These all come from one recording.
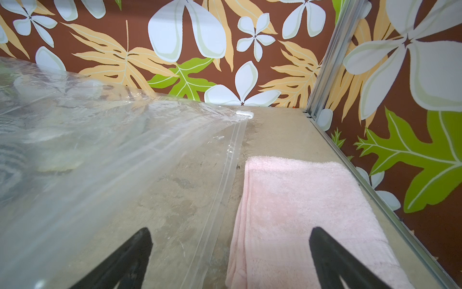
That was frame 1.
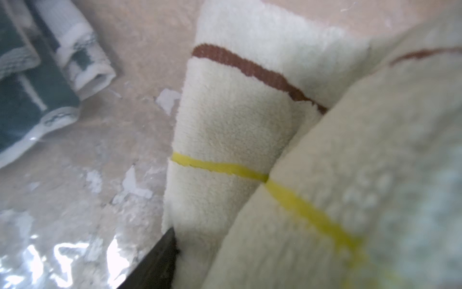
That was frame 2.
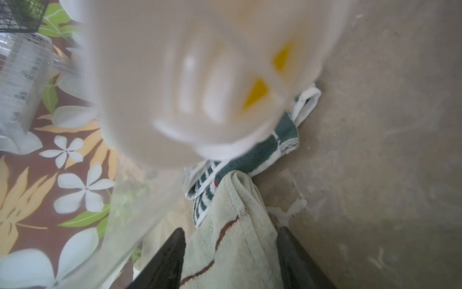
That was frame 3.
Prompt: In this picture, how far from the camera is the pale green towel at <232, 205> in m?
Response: Approx. 0.121 m.

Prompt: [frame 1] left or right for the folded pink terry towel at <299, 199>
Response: Right.

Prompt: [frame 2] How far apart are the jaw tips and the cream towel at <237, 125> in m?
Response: Approx. 0.061 m.

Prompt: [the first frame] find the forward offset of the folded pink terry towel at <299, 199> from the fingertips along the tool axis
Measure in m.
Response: Approx. 0.092 m.

